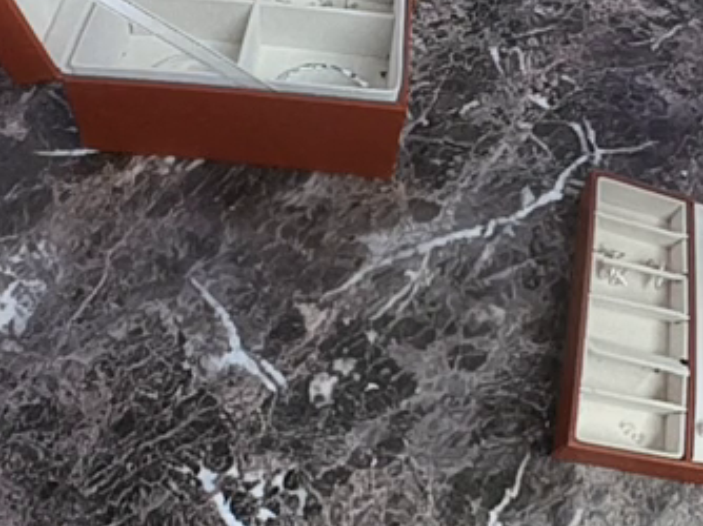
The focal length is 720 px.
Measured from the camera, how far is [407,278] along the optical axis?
0.357 m

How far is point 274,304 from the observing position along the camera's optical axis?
346 millimetres

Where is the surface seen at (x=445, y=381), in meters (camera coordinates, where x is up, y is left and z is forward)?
(-0.055, -0.043, 0.332)

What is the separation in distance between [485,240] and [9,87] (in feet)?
0.968

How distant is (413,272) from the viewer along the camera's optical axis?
1.181 feet

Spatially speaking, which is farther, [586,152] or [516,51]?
[516,51]

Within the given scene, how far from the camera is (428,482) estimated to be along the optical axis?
308mm

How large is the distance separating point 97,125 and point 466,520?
0.872 ft

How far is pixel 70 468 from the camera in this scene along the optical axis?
0.298 metres

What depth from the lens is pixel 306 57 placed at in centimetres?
41.6

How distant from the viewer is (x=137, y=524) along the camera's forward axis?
28.9cm

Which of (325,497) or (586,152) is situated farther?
(586,152)

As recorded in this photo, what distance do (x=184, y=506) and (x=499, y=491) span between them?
0.455 ft

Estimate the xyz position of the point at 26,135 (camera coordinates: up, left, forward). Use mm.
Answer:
(70, 187, 382)

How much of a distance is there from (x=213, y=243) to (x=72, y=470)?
0.429ft

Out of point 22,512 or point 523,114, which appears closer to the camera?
point 22,512

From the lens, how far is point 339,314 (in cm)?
34.6

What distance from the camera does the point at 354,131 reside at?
1.159 ft

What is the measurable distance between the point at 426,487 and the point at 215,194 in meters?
0.181

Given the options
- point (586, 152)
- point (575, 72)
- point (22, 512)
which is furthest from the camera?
point (575, 72)

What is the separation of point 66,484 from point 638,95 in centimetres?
40.1

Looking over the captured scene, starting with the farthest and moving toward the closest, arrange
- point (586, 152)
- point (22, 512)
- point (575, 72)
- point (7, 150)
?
1. point (575, 72)
2. point (586, 152)
3. point (7, 150)
4. point (22, 512)

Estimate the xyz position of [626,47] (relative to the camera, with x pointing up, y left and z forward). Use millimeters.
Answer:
(150, -188, 459)
